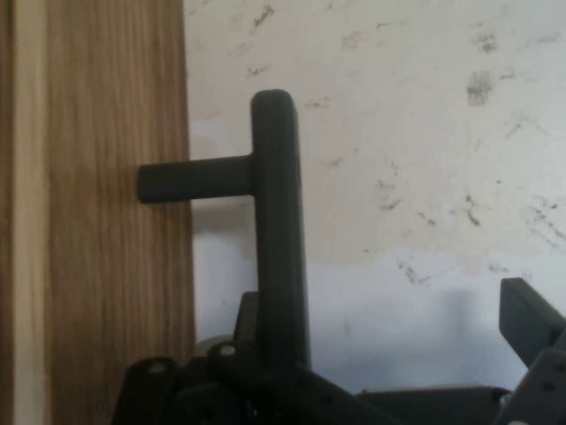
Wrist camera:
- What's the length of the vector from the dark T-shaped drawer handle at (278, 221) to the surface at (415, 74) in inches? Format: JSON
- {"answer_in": 4.3}
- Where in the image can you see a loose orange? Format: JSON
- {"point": null}
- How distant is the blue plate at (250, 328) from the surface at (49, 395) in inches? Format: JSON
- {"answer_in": null}
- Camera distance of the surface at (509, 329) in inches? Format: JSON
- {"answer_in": 6.7}
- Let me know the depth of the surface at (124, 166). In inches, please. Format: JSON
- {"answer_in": 7.0}
